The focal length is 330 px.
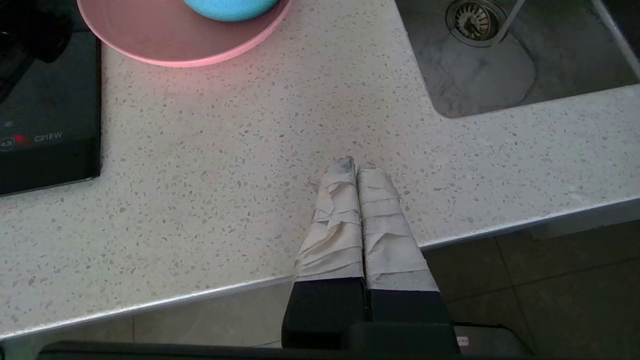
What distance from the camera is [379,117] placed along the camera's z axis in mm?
288

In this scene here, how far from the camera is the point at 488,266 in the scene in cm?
105.6

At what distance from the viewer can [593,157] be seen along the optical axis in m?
0.279

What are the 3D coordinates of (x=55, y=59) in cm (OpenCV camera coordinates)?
(-24.5, -11.4, 29.8)

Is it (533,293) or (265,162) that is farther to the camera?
(533,293)

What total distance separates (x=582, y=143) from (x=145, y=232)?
1.233 ft

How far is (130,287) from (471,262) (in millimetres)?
1048

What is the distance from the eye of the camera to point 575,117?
28.9cm

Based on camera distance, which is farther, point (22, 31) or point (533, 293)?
point (533, 293)

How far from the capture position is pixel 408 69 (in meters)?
0.302

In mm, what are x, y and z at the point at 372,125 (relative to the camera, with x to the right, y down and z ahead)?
(44, -51, 285)

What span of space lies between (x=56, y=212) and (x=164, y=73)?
0.487 ft

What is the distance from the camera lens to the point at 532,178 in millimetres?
272

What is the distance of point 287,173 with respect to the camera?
273 millimetres

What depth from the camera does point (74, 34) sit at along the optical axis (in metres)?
0.307

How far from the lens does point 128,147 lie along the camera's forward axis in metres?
0.279

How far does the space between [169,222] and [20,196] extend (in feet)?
0.412

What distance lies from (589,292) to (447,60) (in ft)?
3.659

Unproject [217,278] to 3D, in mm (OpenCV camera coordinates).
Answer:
(-80, 72, 249)

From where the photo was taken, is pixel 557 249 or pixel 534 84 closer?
pixel 534 84

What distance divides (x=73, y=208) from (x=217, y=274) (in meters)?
0.132
